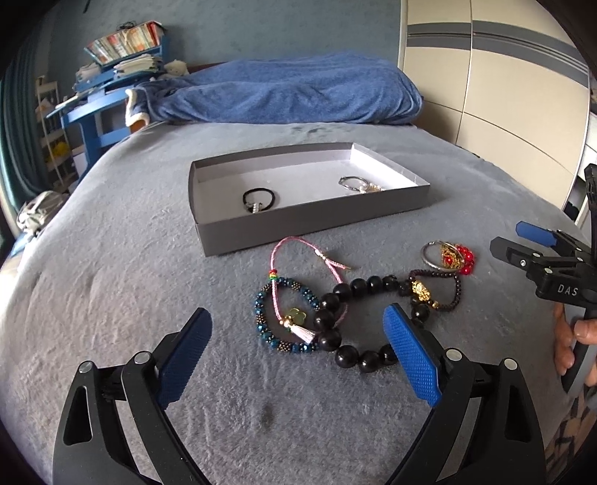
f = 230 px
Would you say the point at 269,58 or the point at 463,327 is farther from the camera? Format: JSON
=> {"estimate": "point at 269,58"}
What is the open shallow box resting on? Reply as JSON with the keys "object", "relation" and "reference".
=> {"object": "open shallow box", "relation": "on", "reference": "bed"}
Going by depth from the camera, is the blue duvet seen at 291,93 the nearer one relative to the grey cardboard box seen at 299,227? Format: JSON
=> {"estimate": false}
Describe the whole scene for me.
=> A bedroom is seen from above the foot of a bed with a grey cover, where beaded bracelets lie in front of an open box that holds two more pieces of jewellery. Gripper jaws with blue pads reach in from the bottom, and a hand is partly visible with another gripper at the right. Behind the bed's folded blue bedding are a blue wall, a blue desk stacked with books and pale cabinet doors.
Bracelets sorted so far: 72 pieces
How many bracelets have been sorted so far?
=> So far, 72 pieces have been sorted.
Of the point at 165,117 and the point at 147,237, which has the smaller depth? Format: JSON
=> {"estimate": "point at 147,237"}
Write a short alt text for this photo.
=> Several bracelets lie on a grey bed cover beside an open box, with black and blue gripper jaws in the foreground.
